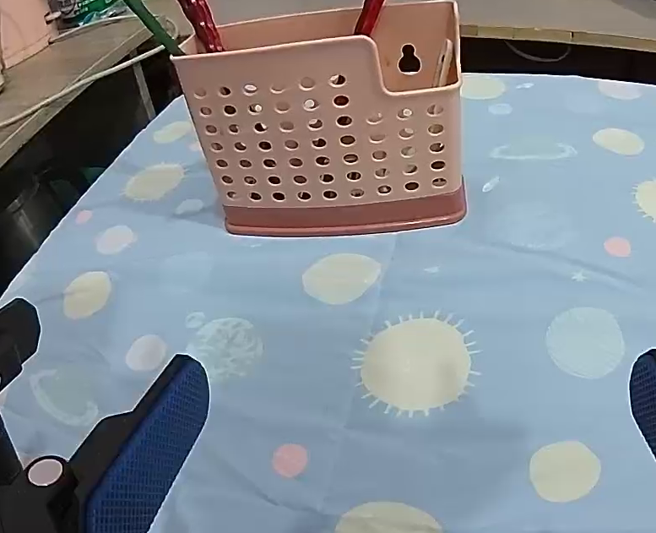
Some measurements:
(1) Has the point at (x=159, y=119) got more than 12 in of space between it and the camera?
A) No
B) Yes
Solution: B
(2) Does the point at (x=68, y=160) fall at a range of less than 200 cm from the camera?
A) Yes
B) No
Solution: A
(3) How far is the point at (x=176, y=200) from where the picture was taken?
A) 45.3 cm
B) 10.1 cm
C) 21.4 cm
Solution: A
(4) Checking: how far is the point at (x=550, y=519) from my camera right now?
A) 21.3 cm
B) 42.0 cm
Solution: A
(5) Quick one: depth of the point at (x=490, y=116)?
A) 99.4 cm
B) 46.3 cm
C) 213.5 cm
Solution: B
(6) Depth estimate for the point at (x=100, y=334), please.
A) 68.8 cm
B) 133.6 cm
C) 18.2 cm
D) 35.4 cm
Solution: D
